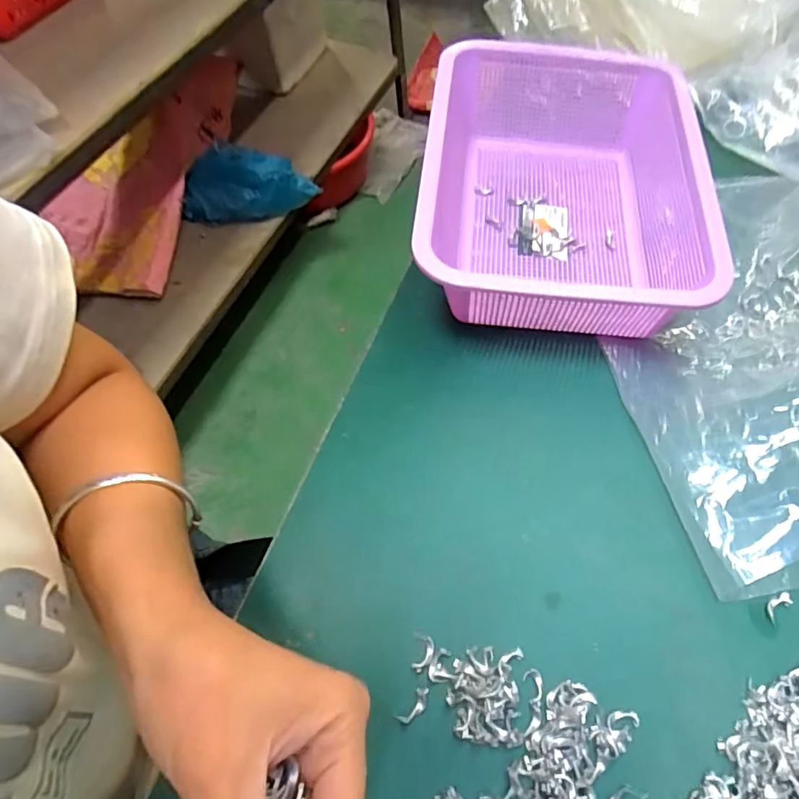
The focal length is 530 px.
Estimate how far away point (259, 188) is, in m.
1.07
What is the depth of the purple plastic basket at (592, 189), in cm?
44.3
